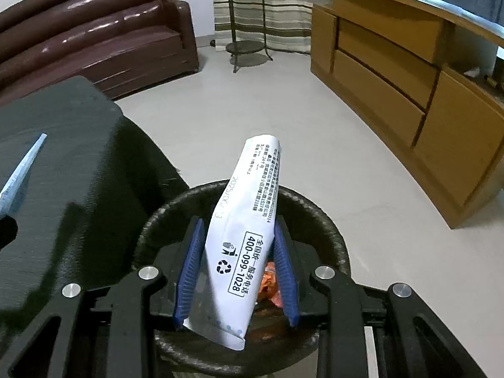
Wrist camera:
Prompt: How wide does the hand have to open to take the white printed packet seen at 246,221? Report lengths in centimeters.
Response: Approximately 2.8 cm.

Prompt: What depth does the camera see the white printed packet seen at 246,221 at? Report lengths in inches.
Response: I'd say 4.2 in.

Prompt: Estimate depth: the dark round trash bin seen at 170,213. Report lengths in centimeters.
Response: It's about 30.6 cm away.

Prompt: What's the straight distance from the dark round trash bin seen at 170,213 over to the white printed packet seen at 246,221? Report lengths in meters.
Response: Around 0.220 m.

